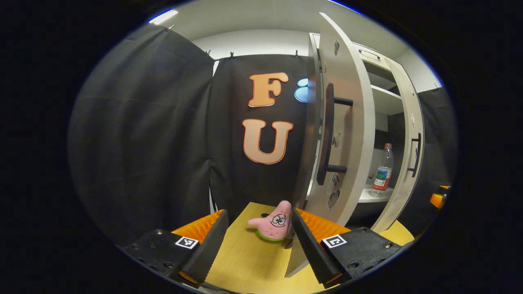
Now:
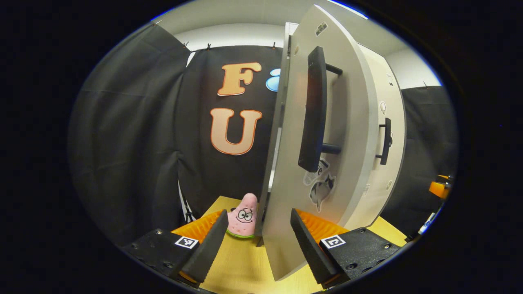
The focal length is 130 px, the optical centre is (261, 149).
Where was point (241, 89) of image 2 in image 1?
[271, 100]
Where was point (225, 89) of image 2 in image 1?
[255, 100]
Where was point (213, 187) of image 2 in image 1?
[244, 194]
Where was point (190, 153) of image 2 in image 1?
[223, 162]
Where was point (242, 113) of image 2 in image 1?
[274, 124]
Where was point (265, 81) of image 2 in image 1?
[294, 92]
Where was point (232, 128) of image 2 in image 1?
[264, 138]
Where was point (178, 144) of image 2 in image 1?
[210, 153]
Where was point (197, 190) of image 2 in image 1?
[227, 196]
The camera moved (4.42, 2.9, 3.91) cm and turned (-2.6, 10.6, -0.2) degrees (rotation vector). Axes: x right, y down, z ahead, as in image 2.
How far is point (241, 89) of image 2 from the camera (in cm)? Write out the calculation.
In image 1: (271, 100)
Lens distortion: too large to triangulate
Depth ≈ 72.2 cm
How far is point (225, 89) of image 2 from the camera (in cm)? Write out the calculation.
In image 1: (255, 100)
Lens distortion: too large to triangulate
Depth ≈ 72.8 cm
